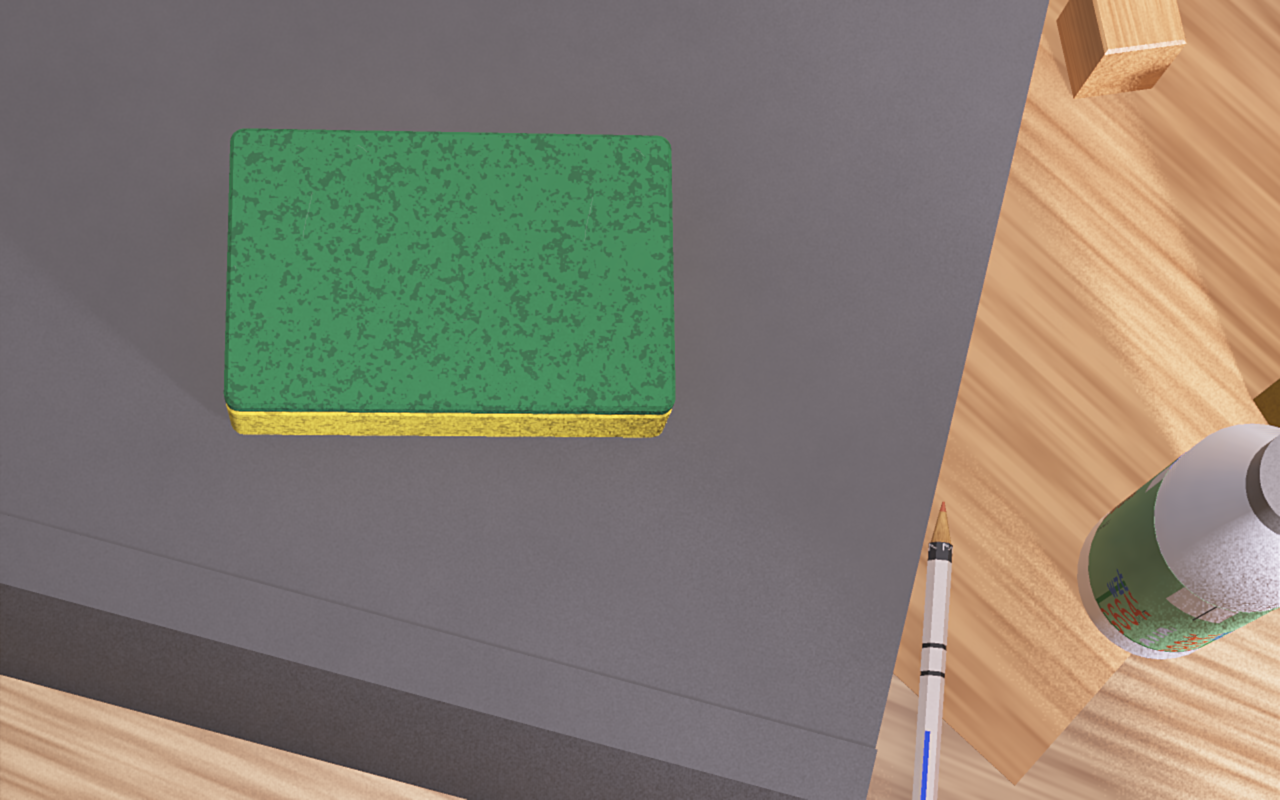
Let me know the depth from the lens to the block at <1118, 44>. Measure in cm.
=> about 88.6 cm
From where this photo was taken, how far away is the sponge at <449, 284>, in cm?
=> about 63.9 cm
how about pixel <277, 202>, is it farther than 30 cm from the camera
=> yes
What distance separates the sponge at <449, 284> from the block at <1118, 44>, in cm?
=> about 33.3 cm
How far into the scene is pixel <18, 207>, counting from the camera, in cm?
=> about 66.6 cm
